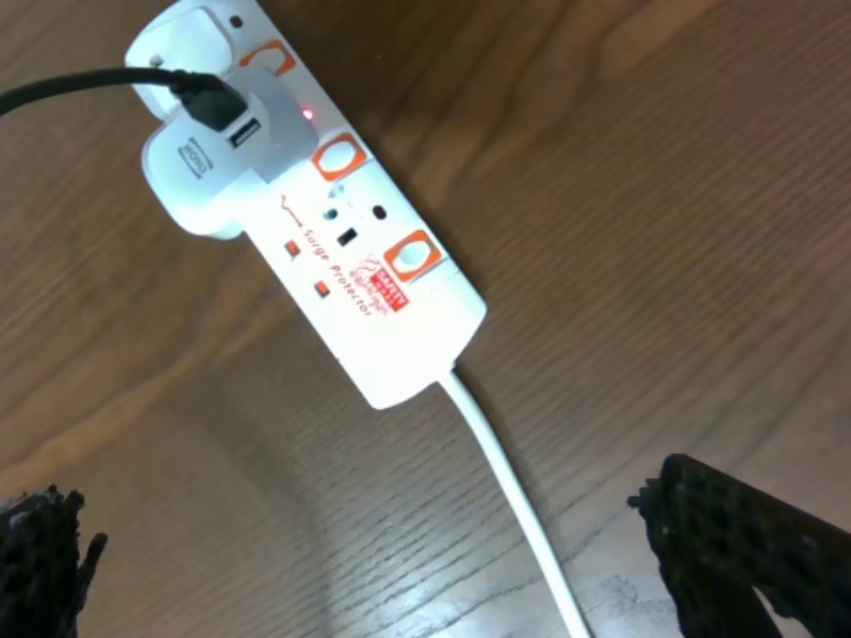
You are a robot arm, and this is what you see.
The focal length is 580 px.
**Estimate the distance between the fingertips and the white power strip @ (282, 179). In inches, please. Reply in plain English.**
The gap between the jaw tips and the white power strip @ (282, 179) is about 6.7 inches.

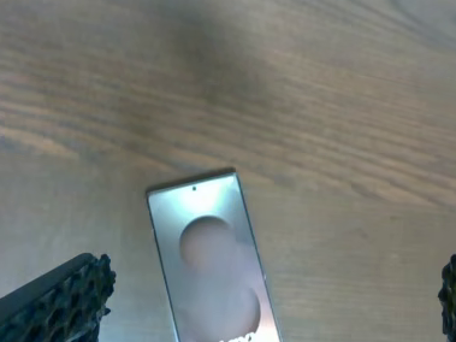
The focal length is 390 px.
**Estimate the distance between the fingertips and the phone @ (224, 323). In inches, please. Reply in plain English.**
The gap between the jaw tips and the phone is about 9.3 inches.

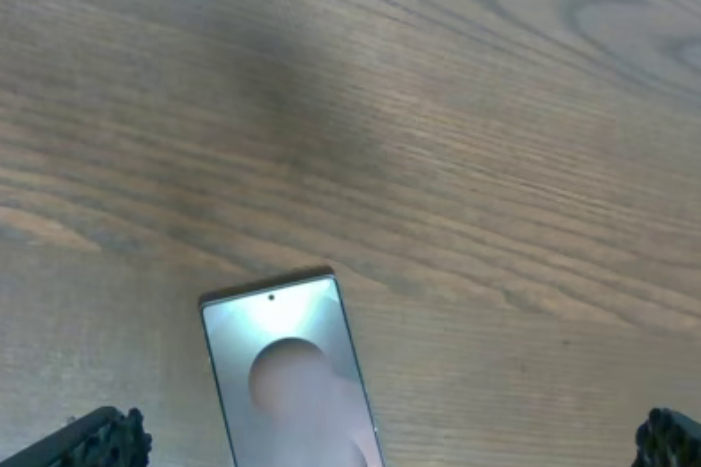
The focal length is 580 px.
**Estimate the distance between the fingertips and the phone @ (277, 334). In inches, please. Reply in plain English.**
The gap between the jaw tips and the phone is about 8.9 inches.

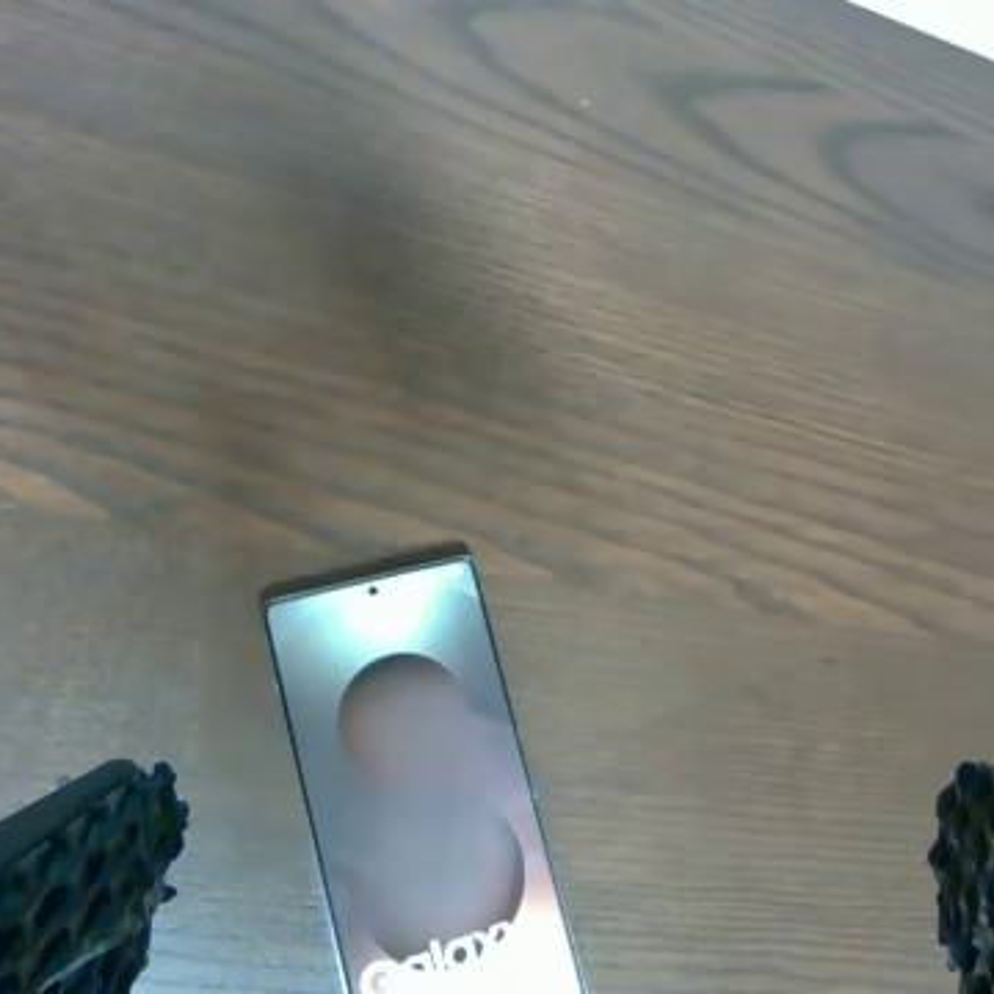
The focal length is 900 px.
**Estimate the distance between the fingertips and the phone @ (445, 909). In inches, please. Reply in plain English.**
The gap between the jaw tips and the phone is about 9.2 inches.

